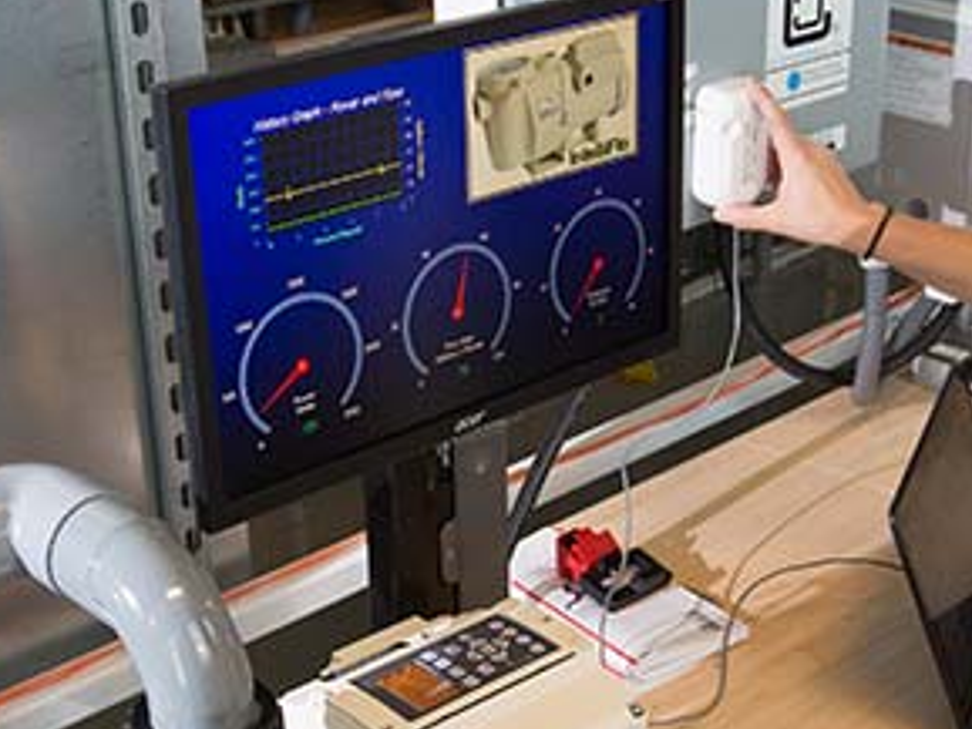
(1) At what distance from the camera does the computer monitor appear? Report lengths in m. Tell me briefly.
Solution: Depth: 1.80 meters.
